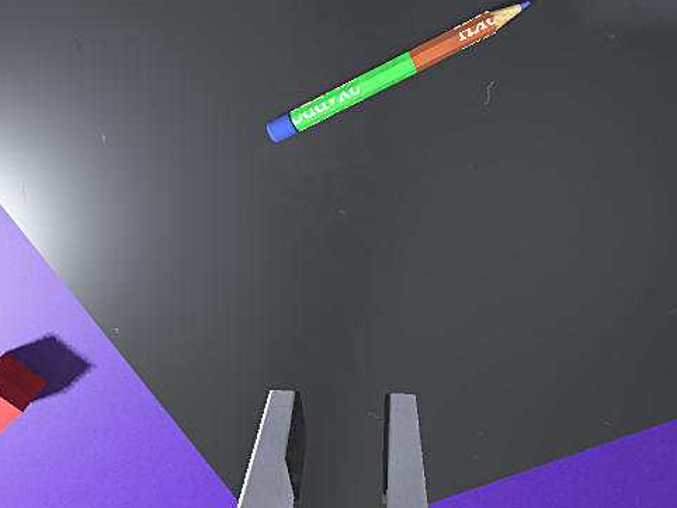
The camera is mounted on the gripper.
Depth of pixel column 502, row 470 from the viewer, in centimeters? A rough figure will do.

That's 33 cm.

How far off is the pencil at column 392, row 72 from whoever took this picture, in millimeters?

About 234 mm from the camera.

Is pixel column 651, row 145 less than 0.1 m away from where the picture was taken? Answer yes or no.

No

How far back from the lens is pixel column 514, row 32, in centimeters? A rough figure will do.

The depth is 23 cm.

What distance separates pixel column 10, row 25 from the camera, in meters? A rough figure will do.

Around 0.24 m.

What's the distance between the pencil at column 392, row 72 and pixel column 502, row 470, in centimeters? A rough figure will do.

They're about 23 cm apart.

